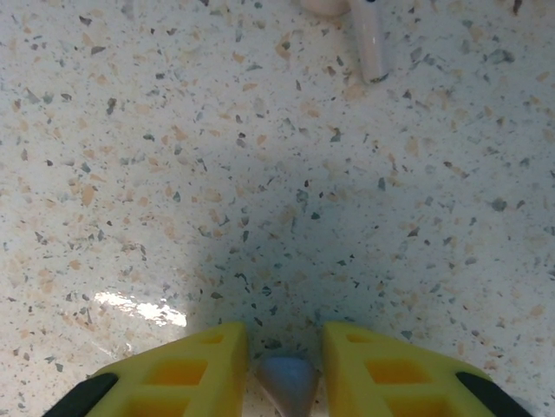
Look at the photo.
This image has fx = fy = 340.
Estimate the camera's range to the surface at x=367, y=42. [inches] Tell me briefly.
Roughly 3.1 in from the viewpoint.
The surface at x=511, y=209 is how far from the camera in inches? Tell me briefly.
Somewhere near 3.4 in.
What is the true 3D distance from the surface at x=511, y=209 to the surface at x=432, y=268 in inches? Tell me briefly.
Estimated: 1.0 in.
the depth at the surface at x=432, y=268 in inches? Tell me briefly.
About 3.5 in.
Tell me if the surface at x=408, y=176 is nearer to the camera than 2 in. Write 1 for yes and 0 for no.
0
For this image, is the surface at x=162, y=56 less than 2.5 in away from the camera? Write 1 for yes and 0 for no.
0
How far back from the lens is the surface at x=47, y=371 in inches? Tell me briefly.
Maybe 3.8 in.
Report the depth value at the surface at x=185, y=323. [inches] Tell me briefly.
Maybe 3.7 in.
